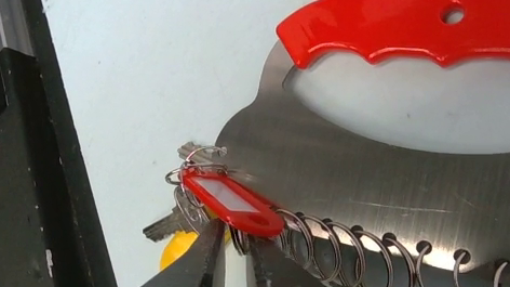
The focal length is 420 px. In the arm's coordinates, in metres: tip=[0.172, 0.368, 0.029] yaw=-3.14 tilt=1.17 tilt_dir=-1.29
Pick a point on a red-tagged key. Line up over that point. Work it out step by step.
Red-tagged key: pixel (241, 209)
Spot straight below the gripper: (255, 231)
Offset right in the picture: about 0.013 m, after correcting for the viewing angle (in raw pixels, the point is left of the landing spot)
Offset up in the picture: about 0.004 m
Picture right, in the arm's axes = (cos(yaw), sin(yaw)) = (cos(-3.14), sin(-3.14)) = (-1.000, -0.002)
Picture up, in the arm's axes = (-sin(yaw), cos(yaw)) = (0.002, -1.000)
Move = offset right * picture right + offset up * picture up = 0.013 * (-1.000, -0.002) + 0.004 * (0.002, -1.000) = (-0.013, -0.004) m
Target = tip + move = (0.172, 0.368) + (-0.013, -0.004) = (0.159, 0.364) m
Distance to move = sqrt((-0.013)^2 + (-0.004)^2) = 0.014 m
Lined up to begin with (within 0.02 m)? 0.014 < 0.02, so yes
